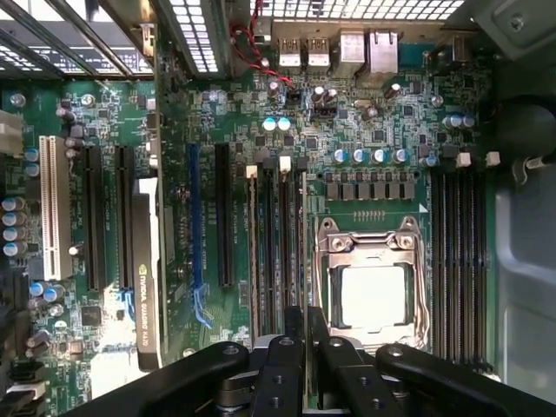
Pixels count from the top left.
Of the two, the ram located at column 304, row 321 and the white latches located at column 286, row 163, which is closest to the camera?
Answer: ram
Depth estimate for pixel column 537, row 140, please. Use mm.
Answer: 201
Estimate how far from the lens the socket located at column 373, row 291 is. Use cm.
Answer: 22.3
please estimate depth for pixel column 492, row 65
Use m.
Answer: 0.234
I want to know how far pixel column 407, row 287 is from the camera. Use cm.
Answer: 22.7
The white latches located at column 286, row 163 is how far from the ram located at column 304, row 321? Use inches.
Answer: 3.9
